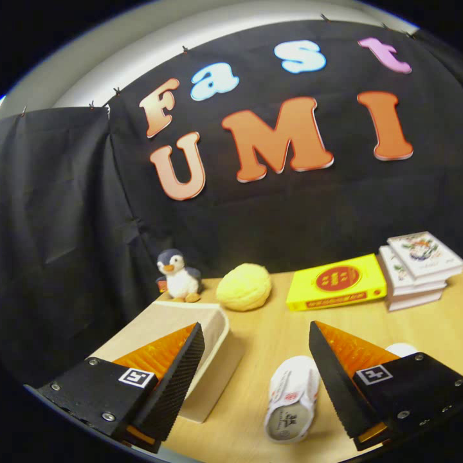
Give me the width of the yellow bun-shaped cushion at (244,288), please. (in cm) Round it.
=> Maybe 15 centimeters.
